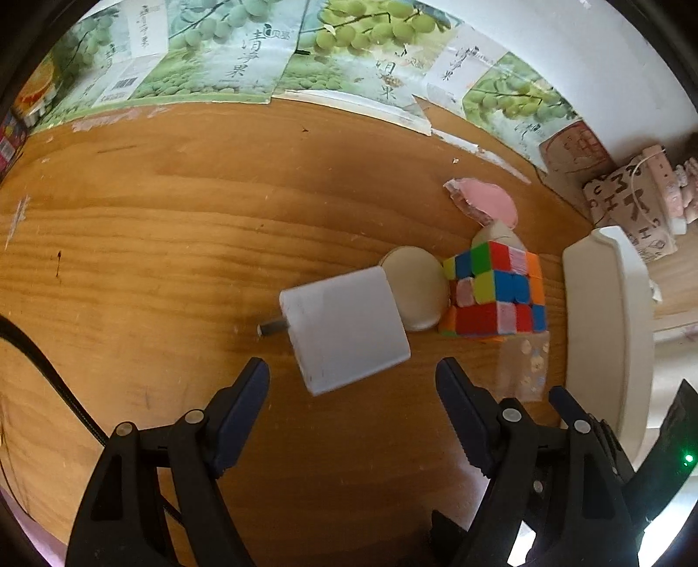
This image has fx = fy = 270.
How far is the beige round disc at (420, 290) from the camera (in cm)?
16.6
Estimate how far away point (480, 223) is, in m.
0.211
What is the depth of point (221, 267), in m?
0.145
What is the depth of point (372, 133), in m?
0.198
